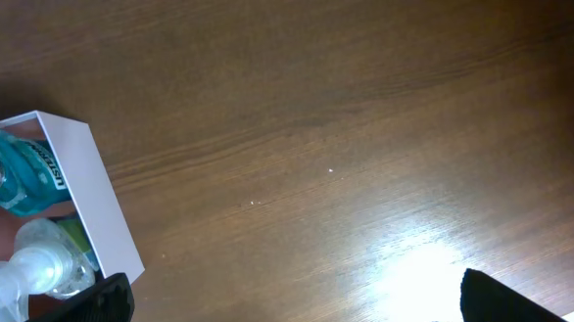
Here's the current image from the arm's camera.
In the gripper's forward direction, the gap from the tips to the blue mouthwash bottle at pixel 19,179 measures 14.9cm.
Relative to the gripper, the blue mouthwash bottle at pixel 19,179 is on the left.
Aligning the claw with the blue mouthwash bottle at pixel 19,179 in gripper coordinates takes 20.9cm to the left and 3.4cm down.
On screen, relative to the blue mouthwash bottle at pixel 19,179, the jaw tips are lower.
